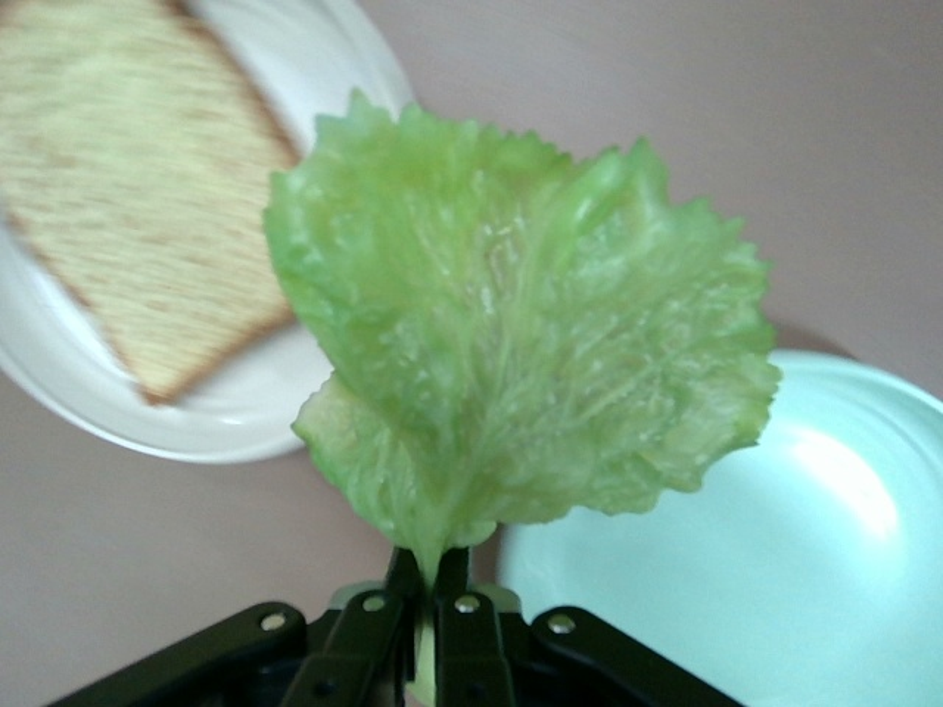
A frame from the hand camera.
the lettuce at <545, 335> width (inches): 4
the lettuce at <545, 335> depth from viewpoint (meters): 0.11
